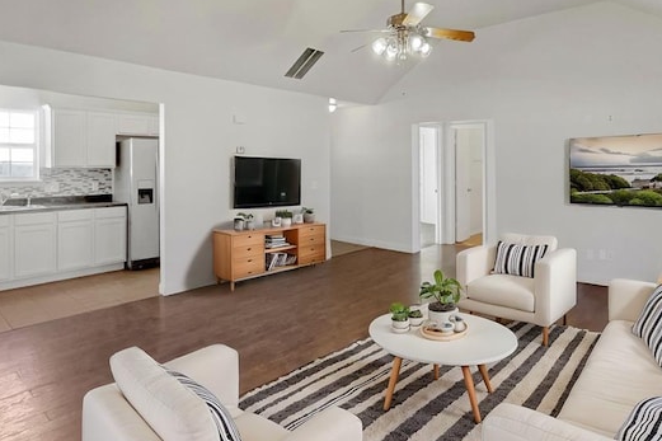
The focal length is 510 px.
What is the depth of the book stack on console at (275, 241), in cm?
680.9
